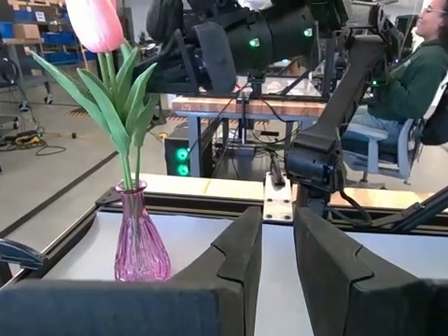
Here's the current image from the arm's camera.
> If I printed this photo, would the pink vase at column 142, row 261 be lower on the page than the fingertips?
Yes
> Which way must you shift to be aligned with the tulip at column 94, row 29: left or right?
Left
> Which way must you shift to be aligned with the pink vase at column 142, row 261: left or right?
Left
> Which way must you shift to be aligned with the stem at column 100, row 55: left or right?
Left
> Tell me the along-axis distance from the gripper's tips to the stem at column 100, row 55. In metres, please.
Around 0.147 m
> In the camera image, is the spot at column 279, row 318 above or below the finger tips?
Below
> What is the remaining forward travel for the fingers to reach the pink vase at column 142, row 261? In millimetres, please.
Around 199 mm
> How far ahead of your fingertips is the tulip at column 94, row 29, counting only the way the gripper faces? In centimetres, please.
Around 13.3 cm
